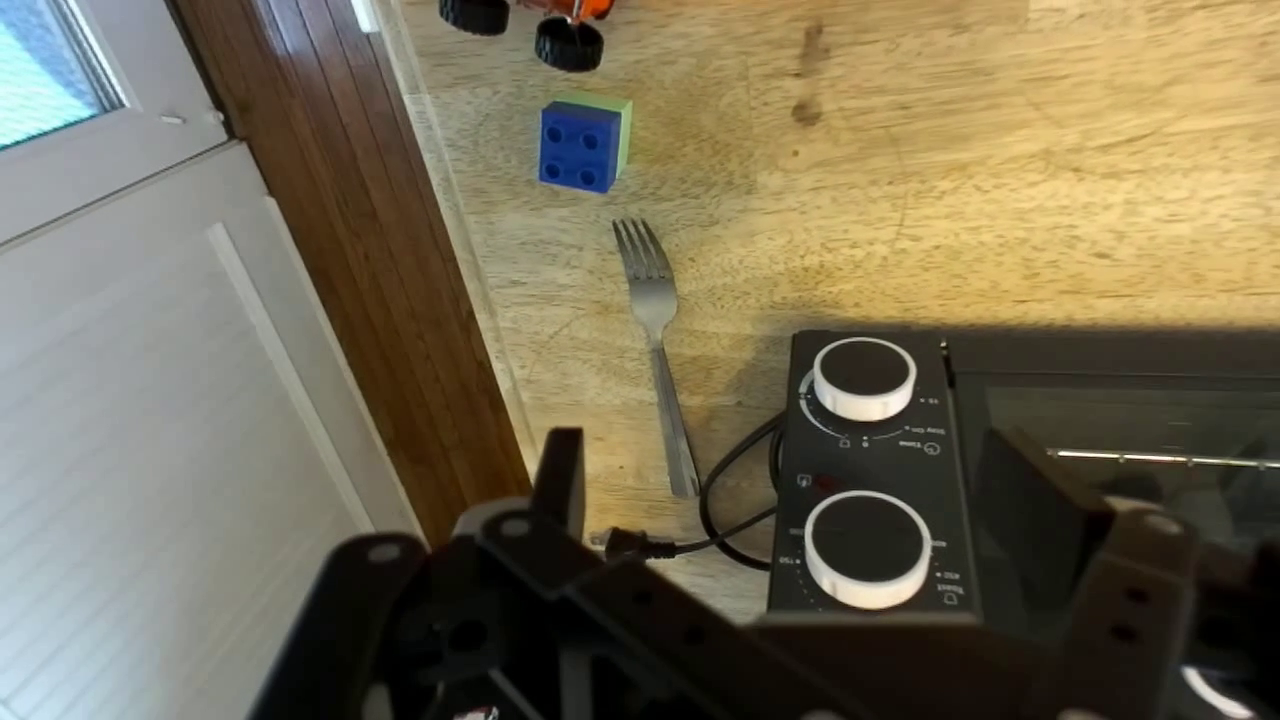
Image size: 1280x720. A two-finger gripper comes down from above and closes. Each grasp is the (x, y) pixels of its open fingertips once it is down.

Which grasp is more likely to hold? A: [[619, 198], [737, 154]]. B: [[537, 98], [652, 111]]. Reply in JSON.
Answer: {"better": "B", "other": "slips"}

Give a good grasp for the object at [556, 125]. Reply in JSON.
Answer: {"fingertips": [[581, 61], [607, 196]]}

